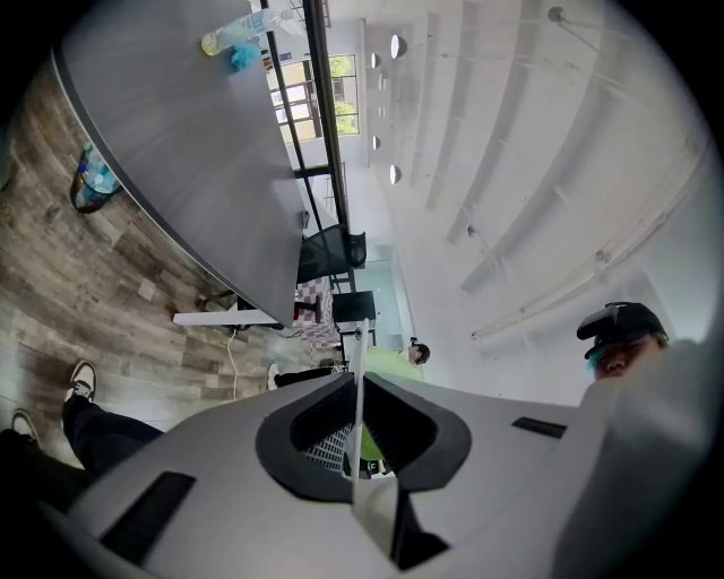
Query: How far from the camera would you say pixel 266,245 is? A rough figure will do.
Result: 0.52 m
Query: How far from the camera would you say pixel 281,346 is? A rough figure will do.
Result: 1.87 m
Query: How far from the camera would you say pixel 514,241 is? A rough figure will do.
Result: 2.04 m
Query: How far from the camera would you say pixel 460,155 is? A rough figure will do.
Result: 2.73 m
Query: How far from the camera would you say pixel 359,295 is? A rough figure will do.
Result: 1.78 m
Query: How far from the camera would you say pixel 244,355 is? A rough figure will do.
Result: 1.20 m
